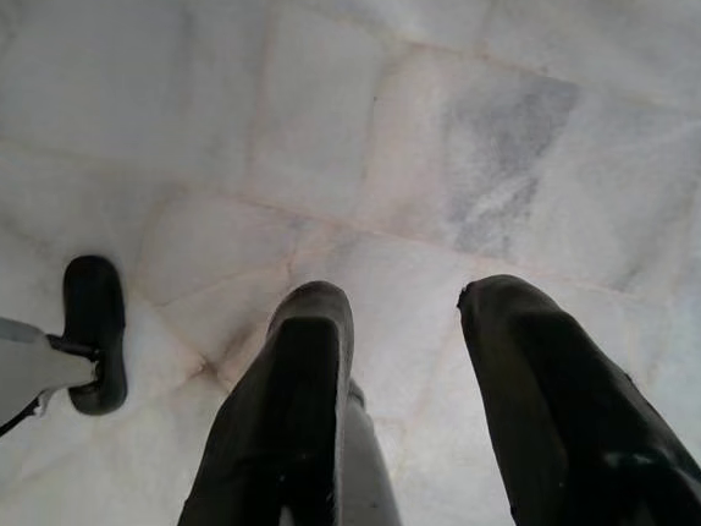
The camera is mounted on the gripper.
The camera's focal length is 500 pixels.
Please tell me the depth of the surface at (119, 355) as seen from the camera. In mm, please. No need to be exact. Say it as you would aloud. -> six hundred three millimetres
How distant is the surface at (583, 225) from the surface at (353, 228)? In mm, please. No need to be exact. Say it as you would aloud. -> two hundred ninety-nine millimetres
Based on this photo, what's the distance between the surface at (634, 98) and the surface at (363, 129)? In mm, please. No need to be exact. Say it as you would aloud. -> three hundred fifty-eight millimetres
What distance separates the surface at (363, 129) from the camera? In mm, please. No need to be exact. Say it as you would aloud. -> six hundred twenty-seven millimetres
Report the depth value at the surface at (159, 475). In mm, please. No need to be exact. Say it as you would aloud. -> six hundred thirty millimetres
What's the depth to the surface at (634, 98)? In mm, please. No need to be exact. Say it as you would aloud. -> six hundred forty-nine millimetres
